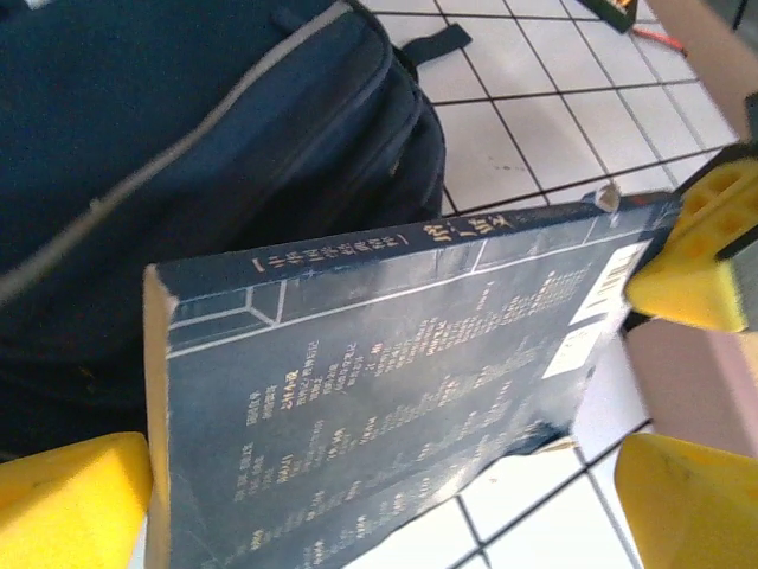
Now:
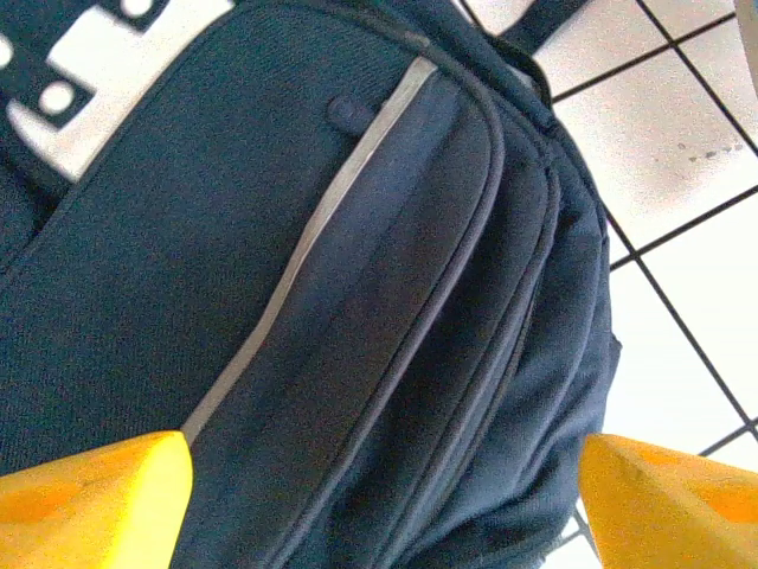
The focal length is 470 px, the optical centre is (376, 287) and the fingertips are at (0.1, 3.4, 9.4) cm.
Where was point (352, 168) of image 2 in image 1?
[288, 44]
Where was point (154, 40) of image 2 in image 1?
out of view
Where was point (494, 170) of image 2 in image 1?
[384, 66]
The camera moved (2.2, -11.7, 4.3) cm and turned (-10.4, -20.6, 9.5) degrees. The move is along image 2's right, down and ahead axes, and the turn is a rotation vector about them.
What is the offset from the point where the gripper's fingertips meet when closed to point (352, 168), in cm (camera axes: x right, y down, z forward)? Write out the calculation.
In image 1: (288, 44)
Lens distortion: small
Corrected for the turn = (288, 44) rotated by (10.4, 20.6, -9.5) degrees = (407, -65)
Shift in y = -65 - 168 = -233 px
Pixels from centre = -65 - 287 = -352 px
Depth = (focal length * move down - pixels from centre * move ahead) / shift = (470 * (-11.7) - (-352) * 4.3) / (-233) = (-5499 - (-1513.6)) / (-233) = -3985.4 / (-233) = 17.1 cm
Right of the camera = (x - centre x) * depth / focal length = (352 - 376) * 17.1 / 470 = -0.9 cm
Down from the camera = (y - centre y) * depth / focal length = (168 - 287) * 17.1 / 470 = -4.3 cm
From the fingertips = (right, down, depth) - fingertips = (-0.9, -4.3, 17.1) - (0.1, 3.4, 9.4) = (-1.0, -7.7, 7.7) cm
Would the fingertips close on that exact spot? no
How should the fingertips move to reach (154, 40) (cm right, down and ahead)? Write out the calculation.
In image 1: out of view, so can't triangulate
Depth by eye: about 21.6 cm
Right of the camera: about -10.4 cm
Down from the camera: about -11.5 cm
From the fingertips = (right, down, depth) - fingertips = (-10.4, -11.5, 21.6) - (0.1, 3.4, 9.4) = (-10.5, -14.9, 12.2) cm
Would the fingertips close on that exact spot? no
